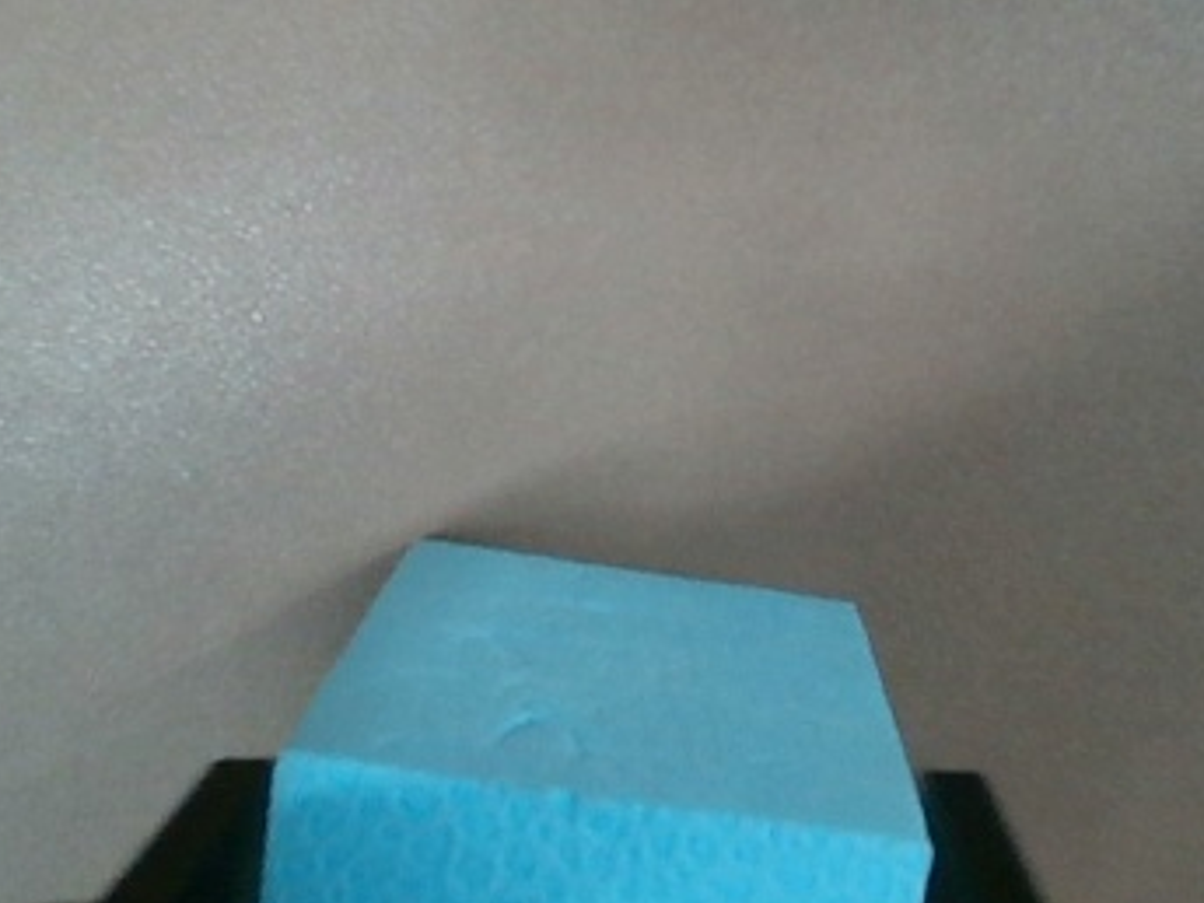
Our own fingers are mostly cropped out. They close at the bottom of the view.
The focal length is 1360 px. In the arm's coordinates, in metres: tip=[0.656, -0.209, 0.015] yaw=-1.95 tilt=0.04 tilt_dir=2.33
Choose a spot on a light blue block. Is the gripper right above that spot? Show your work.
Light blue block: pixel (596, 841)
Where the gripper would land: (597, 860)
Gap right in the image ~ 0.004 m
Gap up in the image ~ 0.023 m
Image right, in the arm's axes = (cos(yaw), sin(yaw)) = (cos(-1.95), sin(-1.95)) = (-0.370, -0.929)
Image up, in the arm's axes = (-sin(yaw), cos(yaw)) = (0.929, -0.370)
Move = gap right * image right + gap up * image up = 0.004 * (-0.370, -0.929) + 0.023 * (0.929, -0.370) = (0.020, -0.012) m
Target = tip + move = (0.656, -0.209) + (0.020, -0.012) = (0.676, -0.221) m
Distance to move = sqrt(0.020**2 + (-0.012)**2) = 0.023 m
Lined up (within 0.02 m)? 0.023 >= 0.02, so no
